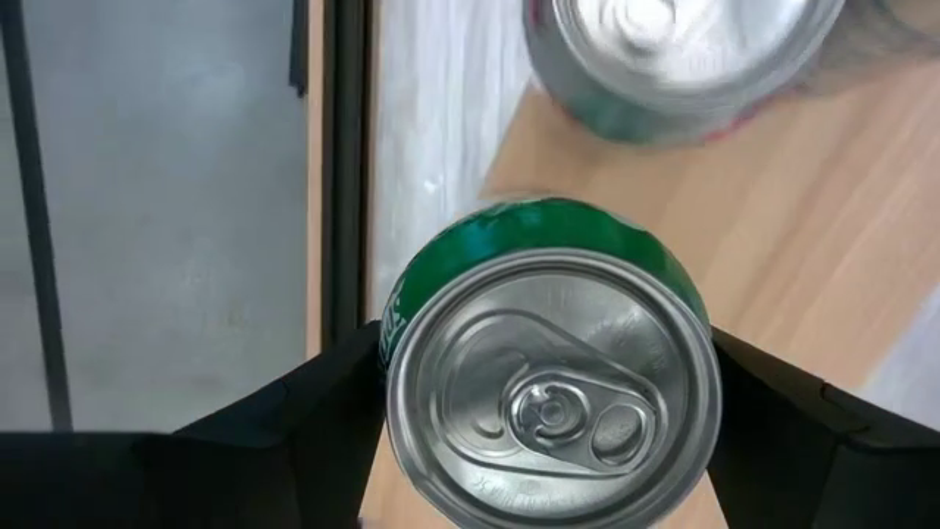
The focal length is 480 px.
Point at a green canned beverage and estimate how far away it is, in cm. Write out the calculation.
Location: (550, 360)
Edge pixels: (385, 362), (716, 362)
Size in pixels = 716 − 385 = 331 px
Physical size ≈ 5.4 cm
Depth = focal length × physical size ÷ size in pixels = 480 × 5.4 ÷ 331 = 7.8 cm
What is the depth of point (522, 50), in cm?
24.9
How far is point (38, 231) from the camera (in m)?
1.30
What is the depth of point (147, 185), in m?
1.23
